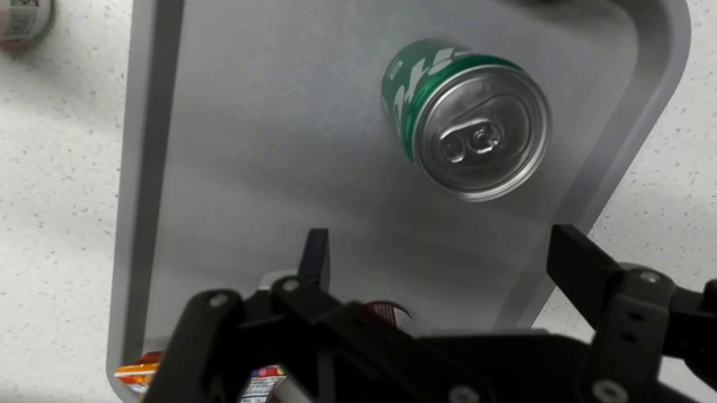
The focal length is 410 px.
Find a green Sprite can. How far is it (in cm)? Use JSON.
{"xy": [466, 108], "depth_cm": 15.2}
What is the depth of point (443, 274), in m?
0.311
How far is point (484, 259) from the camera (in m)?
0.307
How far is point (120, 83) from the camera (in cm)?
24.2
